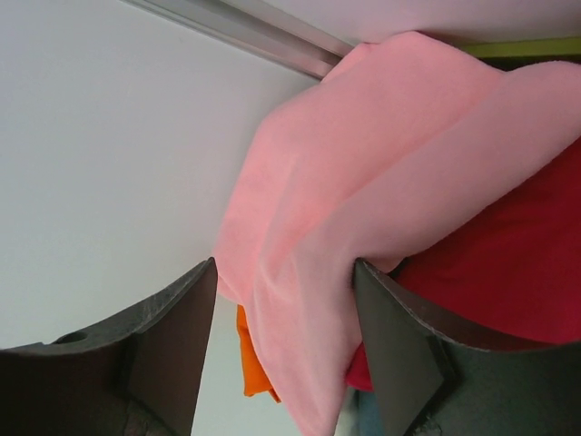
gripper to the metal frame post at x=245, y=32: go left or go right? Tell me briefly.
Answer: Pretty sure it's left.
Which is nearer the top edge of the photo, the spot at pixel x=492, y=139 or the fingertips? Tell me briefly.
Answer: The spot at pixel x=492, y=139 is closer to the top edge than the fingertips.
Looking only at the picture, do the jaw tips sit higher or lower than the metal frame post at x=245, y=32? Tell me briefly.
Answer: The jaw tips are lower in the picture.
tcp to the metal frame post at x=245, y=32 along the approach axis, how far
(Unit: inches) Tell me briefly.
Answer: Estimated 7.2 inches.
